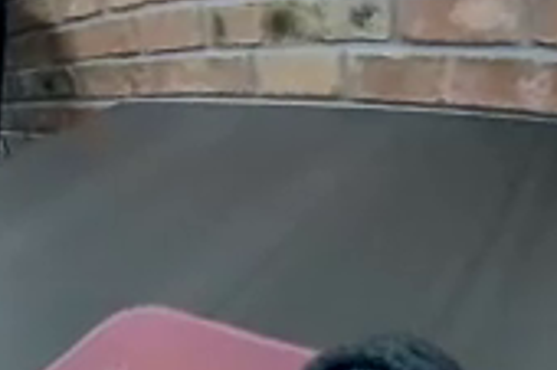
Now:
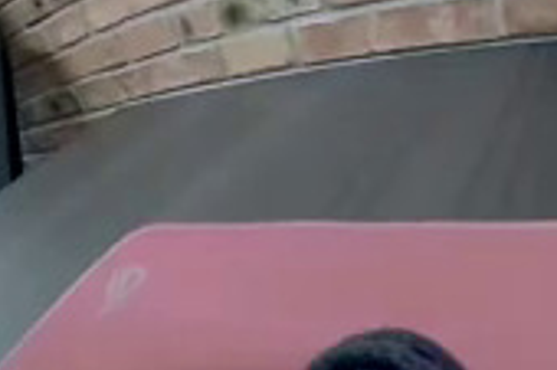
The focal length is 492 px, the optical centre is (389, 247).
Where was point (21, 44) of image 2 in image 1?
[22, 7]
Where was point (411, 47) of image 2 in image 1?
[490, 107]
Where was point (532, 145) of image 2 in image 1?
out of view
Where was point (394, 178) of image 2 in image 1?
[518, 313]
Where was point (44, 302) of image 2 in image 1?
out of view
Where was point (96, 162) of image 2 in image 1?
[84, 171]
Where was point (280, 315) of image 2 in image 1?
out of view
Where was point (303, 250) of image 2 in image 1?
out of view
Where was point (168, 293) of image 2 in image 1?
out of view
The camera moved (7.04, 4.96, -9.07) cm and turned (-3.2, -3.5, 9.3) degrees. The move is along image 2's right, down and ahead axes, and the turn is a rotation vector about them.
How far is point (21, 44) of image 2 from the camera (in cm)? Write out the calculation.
Same point in image 1: (22, 7)
Lens distortion: too large to triangulate
Estimated depth ~ 75.1 cm
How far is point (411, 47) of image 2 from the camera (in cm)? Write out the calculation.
Same point in image 1: (490, 107)
Lens distortion: too large to triangulate
Estimated depth ~ 51.5 cm
